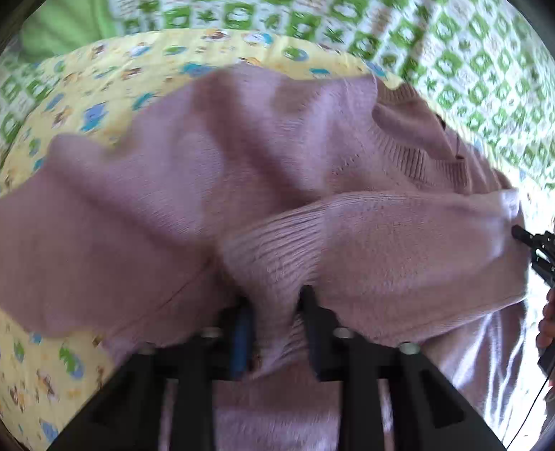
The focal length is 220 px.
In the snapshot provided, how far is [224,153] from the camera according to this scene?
0.395ft

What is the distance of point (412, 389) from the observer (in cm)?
4.2

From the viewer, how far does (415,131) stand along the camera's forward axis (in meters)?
0.151

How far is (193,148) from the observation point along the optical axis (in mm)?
117

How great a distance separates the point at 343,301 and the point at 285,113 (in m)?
0.122

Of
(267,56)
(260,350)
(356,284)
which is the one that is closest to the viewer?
(260,350)

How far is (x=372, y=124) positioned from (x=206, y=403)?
0.635 feet

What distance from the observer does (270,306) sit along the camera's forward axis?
0.103m

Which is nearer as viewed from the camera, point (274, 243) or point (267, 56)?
point (274, 243)

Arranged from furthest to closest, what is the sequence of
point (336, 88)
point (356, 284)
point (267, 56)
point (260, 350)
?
point (267, 56) > point (336, 88) > point (356, 284) > point (260, 350)

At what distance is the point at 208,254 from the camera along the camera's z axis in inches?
4.31

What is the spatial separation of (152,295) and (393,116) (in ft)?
0.725

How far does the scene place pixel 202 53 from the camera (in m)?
0.168

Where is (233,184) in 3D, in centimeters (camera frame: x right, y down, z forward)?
(-2.4, -2.3, 11.8)

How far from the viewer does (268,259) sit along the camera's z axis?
0.103 m

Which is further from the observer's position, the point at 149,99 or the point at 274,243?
the point at 149,99

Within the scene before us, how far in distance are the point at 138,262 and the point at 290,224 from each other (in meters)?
0.087

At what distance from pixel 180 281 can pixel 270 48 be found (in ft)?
0.783

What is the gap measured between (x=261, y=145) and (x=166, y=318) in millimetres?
111

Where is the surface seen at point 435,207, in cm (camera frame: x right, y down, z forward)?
(13.1, -1.6, 14.7)

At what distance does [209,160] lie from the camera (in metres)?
0.118

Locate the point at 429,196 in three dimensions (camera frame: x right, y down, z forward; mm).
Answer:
(124, -25, 147)
